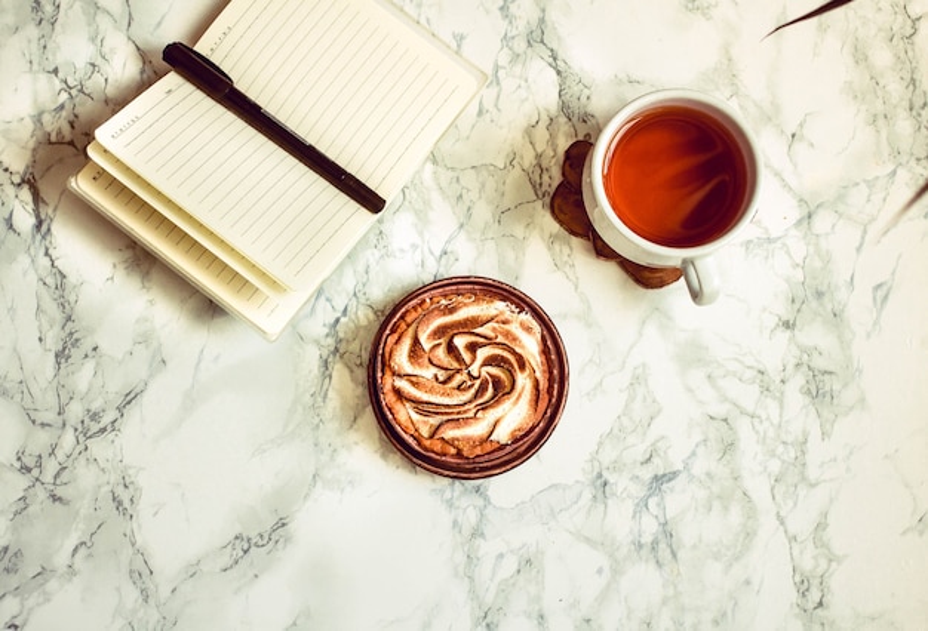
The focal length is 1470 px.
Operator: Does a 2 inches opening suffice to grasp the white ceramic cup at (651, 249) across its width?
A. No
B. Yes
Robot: A
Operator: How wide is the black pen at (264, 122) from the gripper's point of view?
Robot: 0.4 inches.
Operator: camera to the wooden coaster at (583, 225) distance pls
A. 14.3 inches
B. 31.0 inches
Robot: B
